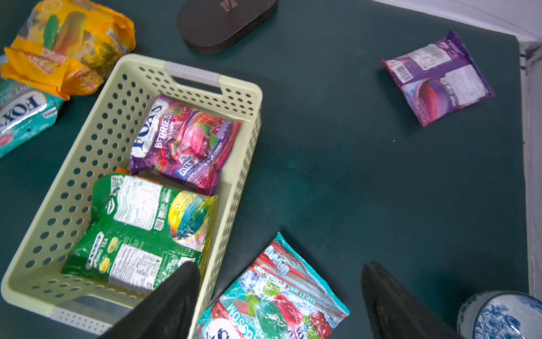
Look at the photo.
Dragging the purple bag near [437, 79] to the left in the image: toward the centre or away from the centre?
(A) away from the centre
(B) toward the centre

B

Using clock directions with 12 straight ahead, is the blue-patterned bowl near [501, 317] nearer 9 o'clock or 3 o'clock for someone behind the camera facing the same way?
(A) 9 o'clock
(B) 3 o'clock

B

